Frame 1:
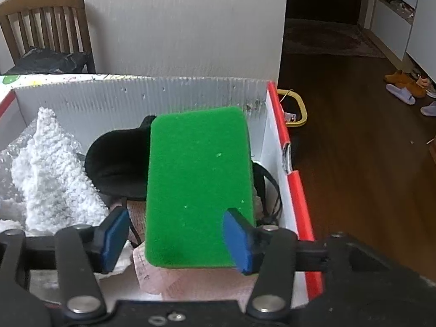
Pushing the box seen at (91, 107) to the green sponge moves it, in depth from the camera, closer
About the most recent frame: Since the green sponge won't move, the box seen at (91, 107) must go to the right in the image to meet it.
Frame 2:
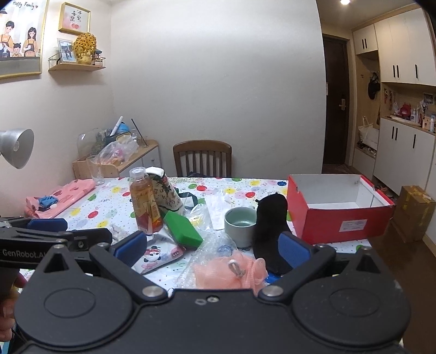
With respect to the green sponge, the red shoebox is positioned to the right in the frame.
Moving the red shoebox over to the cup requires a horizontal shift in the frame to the left.
